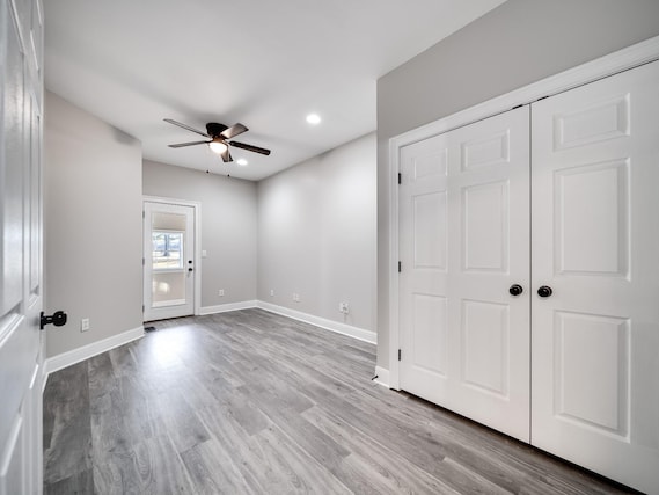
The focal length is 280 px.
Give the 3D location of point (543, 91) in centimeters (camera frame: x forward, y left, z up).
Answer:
(153, -124, 90)

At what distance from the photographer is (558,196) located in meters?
1.48

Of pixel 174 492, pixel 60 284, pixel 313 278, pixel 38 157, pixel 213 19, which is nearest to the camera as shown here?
pixel 38 157

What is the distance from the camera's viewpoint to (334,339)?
12.3ft

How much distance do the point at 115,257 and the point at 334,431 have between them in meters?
3.35

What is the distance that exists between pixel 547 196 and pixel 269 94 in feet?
8.32

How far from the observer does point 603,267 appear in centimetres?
134

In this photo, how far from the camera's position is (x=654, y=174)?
47.6 inches

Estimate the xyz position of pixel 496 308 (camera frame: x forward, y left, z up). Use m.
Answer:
(1.73, -1.08, -0.40)

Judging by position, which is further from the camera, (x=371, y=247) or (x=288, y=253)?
(x=288, y=253)

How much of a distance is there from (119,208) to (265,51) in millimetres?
2719

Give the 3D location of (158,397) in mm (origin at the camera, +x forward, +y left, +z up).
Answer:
(2299, 1368, -1203)

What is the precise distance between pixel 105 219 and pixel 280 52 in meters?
2.84

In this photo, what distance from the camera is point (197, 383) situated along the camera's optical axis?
2.52 meters

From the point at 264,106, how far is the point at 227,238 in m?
3.18

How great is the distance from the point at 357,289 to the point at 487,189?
92.2 inches

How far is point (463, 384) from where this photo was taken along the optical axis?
188 cm

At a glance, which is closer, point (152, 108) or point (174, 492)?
point (174, 492)

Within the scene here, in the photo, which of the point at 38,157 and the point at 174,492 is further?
the point at 174,492

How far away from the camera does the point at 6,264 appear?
23.5 inches

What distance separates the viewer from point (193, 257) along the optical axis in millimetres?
5162

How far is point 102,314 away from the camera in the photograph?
340 centimetres

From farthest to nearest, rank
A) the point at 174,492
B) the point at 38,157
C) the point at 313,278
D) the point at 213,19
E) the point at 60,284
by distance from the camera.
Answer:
1. the point at 313,278
2. the point at 60,284
3. the point at 213,19
4. the point at 174,492
5. the point at 38,157
